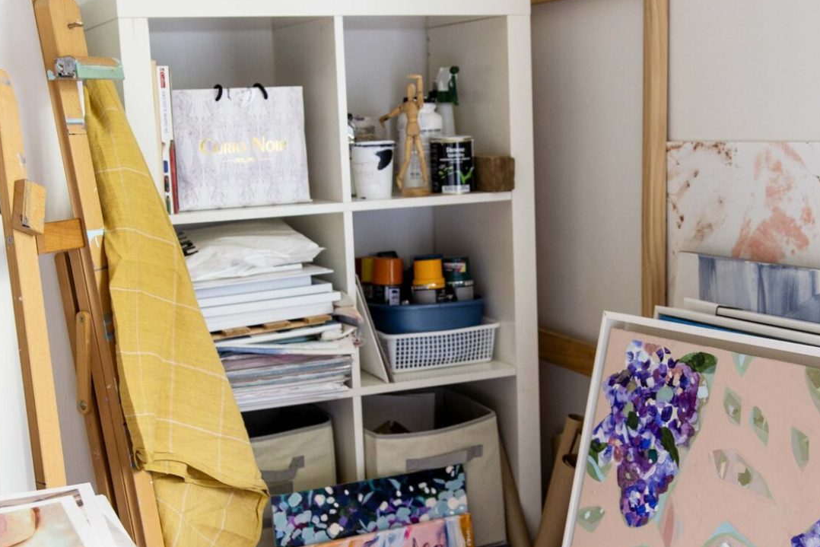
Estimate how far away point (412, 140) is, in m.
2.518
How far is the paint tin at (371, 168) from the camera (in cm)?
246.7
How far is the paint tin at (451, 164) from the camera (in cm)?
252.3
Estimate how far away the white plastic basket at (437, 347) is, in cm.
256.1
